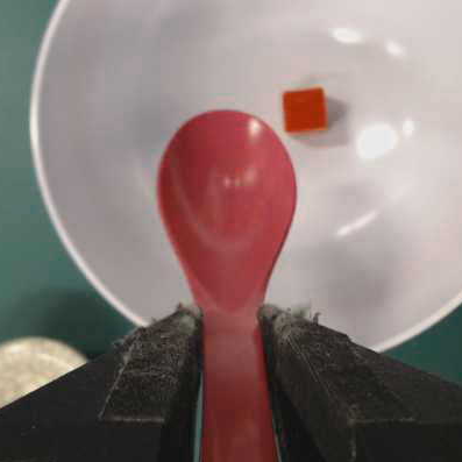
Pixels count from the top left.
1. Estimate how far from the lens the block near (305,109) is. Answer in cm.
About 26.5 centimetres
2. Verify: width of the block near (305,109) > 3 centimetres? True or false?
False
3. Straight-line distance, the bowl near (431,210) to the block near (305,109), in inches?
About 2.2 inches
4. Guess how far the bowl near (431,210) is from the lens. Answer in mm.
About 247 millimetres
